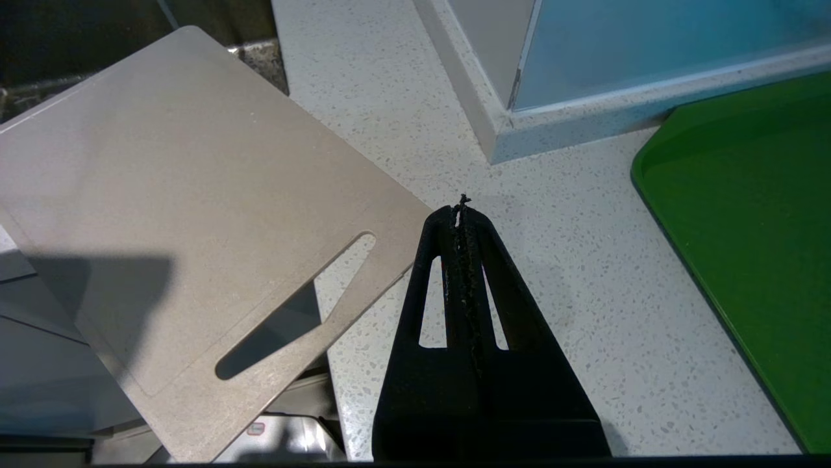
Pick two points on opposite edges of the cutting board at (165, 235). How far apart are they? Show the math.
Actual span ≈ 24.8 cm
Opposite edges: (75, 323), (298, 106)
Apparent span = √((298 - 75)² + (323 - 106)²) = 311 px
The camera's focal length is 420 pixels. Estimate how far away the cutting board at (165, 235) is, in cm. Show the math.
Distance = focal length × actual span / apparent span = 420 × 24.8 / 311 = 33.5 cm
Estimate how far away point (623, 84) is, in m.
0.35
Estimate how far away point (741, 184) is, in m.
0.36
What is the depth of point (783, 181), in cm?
36.2
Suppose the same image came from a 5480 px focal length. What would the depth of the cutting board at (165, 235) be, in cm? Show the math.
Distance = focal length × actual span / apparent span = 5480 × 24.8 / 311 = 437.0 cm
